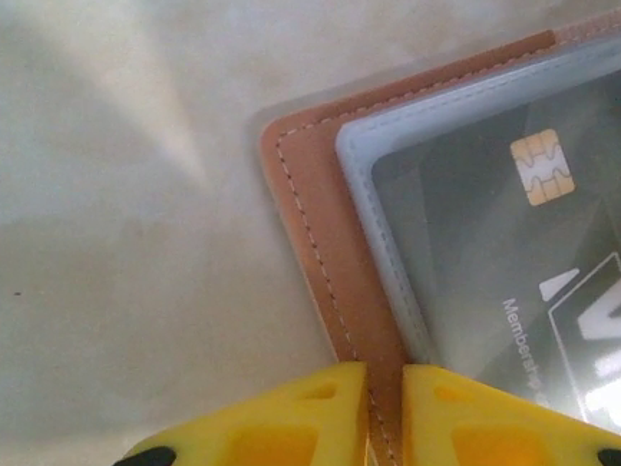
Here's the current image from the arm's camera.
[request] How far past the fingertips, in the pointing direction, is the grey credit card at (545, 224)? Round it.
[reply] ~1 cm.
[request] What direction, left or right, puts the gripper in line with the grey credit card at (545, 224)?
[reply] Right.
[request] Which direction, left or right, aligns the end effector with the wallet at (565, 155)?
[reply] Right.
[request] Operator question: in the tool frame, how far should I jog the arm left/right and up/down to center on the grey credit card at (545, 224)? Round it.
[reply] Right by 3 cm; up by 3 cm.
